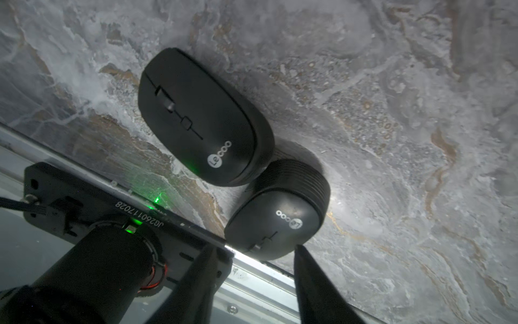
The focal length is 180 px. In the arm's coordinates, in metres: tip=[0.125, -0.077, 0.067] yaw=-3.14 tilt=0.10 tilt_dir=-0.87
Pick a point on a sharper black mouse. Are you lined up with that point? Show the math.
Sharper black mouse: pixel (279, 214)
Spot straight below the gripper: (259, 211)
Gap right in the picture ≈ 0.014 m
Gap up in the picture ≈ 0.000 m
Picture right, in the arm's axes = (cos(yaw), sin(yaw)) = (cos(-3.14), sin(-3.14)) = (-1.000, -0.002)
Picture up, in the arm's axes = (-sin(yaw), cos(yaw)) = (0.002, -1.000)
Move = gap right × picture right + gap up × picture up = 0.014 × (-1.000, -0.002) + 0.000 × (0.002, -1.000) = (-0.014, 0.000) m
New position = tip + move = (0.125, -0.077) + (-0.014, 0.000) = (0.111, -0.077) m
Length of the move = √((-0.014)² + 0.000²) = 0.014 m
Lined up (within 0.02 m)? 0.014 < 0.02, so yes
